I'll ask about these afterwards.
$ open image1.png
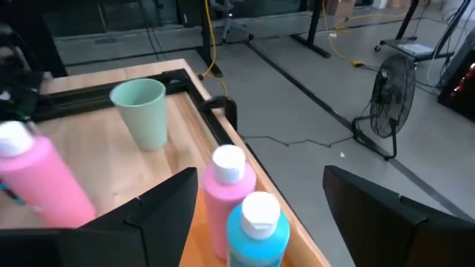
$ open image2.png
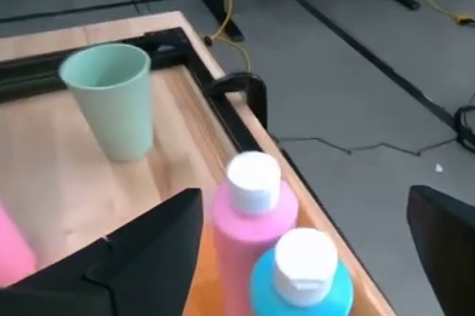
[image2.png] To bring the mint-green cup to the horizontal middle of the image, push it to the right.
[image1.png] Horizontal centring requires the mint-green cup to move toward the right.
